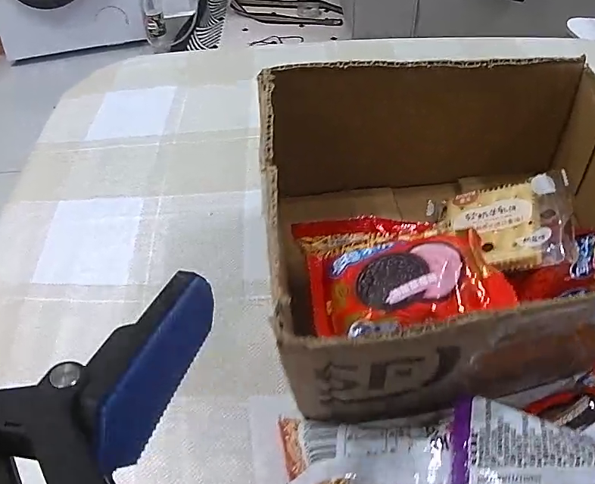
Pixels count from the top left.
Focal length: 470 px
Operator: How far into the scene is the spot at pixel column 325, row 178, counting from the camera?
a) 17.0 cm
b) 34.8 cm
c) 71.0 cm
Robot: b) 34.8 cm
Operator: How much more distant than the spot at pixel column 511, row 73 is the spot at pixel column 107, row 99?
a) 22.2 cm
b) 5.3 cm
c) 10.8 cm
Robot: a) 22.2 cm
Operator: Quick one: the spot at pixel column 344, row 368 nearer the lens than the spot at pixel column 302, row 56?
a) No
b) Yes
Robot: b) Yes
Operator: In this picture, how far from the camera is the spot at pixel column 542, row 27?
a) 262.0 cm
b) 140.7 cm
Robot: b) 140.7 cm
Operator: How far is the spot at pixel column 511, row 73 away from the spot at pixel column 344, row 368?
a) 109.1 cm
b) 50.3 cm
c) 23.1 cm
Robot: c) 23.1 cm
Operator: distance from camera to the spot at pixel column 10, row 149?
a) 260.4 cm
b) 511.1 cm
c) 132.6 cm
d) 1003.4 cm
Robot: c) 132.6 cm
